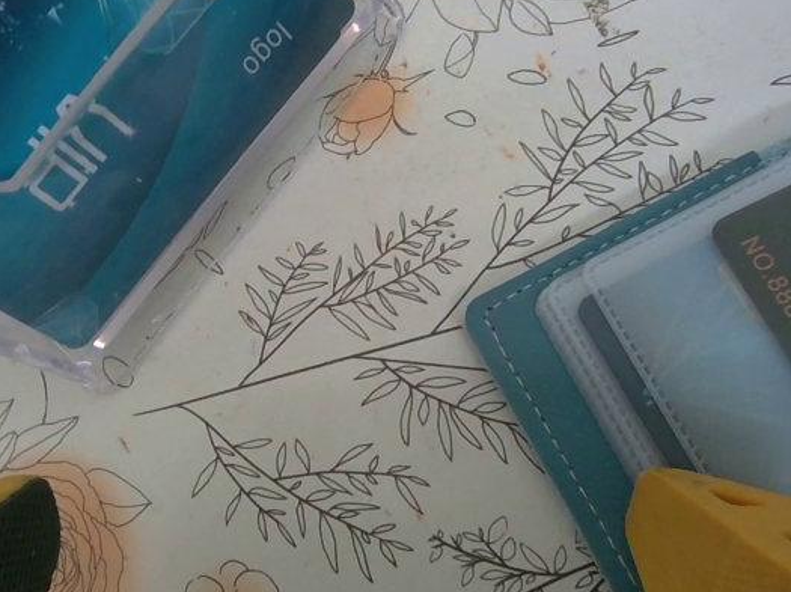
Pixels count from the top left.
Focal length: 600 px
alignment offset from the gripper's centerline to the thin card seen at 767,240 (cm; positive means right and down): (7.0, -3.7)
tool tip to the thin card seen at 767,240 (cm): 8.2
